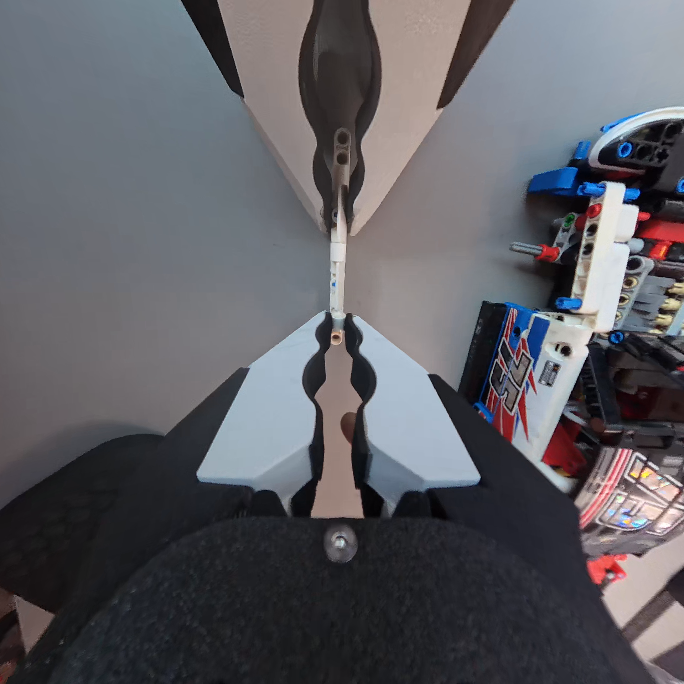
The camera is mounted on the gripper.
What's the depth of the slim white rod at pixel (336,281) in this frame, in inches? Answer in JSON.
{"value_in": 5.6}
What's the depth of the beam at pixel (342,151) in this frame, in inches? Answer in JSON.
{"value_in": 5.2}
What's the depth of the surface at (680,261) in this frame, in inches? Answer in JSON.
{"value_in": 5.5}
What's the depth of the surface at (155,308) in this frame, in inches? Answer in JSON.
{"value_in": 6.3}
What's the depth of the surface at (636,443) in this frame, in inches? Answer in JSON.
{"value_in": 4.9}
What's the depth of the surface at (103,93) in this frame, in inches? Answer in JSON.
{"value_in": 4.9}
